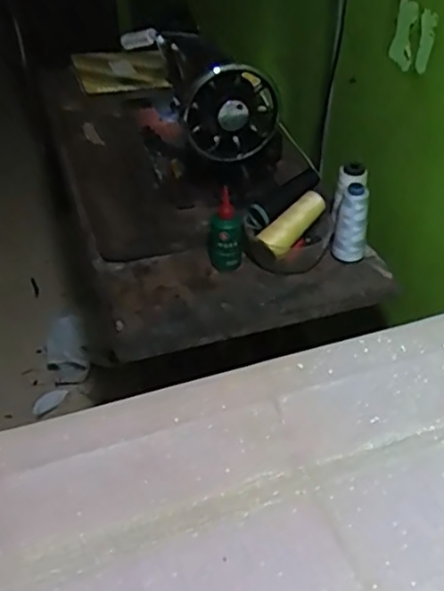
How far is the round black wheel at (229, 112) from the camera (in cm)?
88.8
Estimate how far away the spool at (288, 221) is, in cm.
89.3
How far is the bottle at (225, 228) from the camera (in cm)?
86.9
